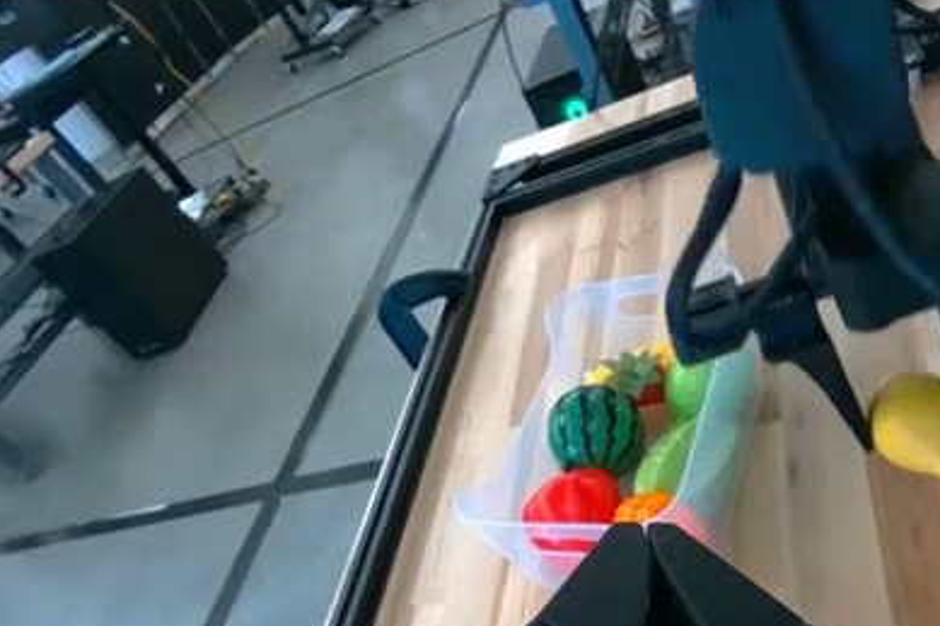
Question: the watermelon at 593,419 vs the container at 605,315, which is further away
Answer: the container

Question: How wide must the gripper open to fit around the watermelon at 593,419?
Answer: approximately 0.055 meters

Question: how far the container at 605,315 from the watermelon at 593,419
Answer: approximately 0.194 meters

